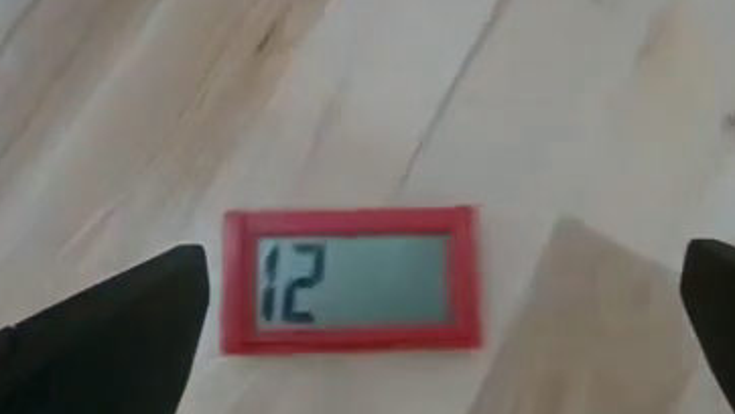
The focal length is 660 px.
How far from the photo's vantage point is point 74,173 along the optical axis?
184 millimetres

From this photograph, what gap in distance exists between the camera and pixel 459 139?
0.185 meters

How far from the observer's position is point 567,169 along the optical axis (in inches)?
7.23

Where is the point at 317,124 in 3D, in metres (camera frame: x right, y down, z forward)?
(-0.014, -0.023, 0.186)

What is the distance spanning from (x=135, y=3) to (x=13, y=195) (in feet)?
0.213

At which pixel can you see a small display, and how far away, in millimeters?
(348,279), 165 millimeters

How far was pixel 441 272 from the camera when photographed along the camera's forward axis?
16.5 cm

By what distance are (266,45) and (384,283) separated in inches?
3.10

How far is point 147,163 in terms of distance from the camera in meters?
0.184

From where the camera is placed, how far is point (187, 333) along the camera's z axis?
101mm

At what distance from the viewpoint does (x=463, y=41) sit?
0.629ft

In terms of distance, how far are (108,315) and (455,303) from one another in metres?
0.099

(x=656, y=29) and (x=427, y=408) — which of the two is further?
(x=656, y=29)

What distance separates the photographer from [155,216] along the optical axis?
7.13 inches

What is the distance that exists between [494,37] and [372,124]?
4.6 cm

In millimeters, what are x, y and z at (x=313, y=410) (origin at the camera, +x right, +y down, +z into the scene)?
(-13, 51, 171)
